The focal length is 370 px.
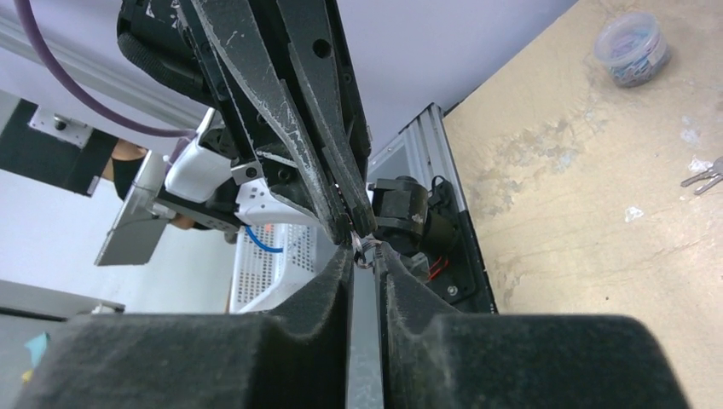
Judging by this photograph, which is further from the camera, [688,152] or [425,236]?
[425,236]

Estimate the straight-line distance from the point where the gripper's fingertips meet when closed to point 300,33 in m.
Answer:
0.091

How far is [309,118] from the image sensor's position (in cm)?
15.0

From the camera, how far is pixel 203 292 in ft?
8.542

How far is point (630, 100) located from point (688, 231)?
0.549 ft

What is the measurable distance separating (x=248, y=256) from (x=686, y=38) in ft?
2.981

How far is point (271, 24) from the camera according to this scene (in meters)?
0.154

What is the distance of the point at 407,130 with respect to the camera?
2.492 ft

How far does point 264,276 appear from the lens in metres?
0.932

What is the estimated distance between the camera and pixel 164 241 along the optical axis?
2603mm

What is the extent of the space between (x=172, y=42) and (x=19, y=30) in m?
0.553

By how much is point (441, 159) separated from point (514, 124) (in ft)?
0.458

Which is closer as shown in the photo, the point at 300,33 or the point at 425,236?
the point at 300,33

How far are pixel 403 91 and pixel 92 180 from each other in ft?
2.980

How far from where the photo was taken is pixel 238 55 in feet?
0.487

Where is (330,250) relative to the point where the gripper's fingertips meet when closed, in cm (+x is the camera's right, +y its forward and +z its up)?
(-8.5, 69.2, -7.4)

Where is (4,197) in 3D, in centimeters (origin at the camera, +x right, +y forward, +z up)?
(-216.8, 218.3, 8.0)

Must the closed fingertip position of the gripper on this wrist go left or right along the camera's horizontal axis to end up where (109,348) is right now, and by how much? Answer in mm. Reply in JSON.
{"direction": "left", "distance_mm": 21}

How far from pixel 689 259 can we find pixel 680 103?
0.544 feet

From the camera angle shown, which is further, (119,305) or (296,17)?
(119,305)

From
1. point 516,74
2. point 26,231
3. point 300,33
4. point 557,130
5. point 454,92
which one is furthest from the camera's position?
point 26,231

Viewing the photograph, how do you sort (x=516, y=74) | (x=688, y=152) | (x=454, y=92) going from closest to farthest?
(x=688, y=152) < (x=516, y=74) < (x=454, y=92)

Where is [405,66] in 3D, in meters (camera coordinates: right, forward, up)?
(0.065, 0.647, 0.254)

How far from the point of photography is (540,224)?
17.84 inches

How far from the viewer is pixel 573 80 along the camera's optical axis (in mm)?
490

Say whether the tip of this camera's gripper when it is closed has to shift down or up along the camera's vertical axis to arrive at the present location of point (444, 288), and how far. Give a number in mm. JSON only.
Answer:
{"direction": "down", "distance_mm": 95}

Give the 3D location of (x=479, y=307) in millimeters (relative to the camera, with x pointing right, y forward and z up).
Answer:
(143, 476, -124)
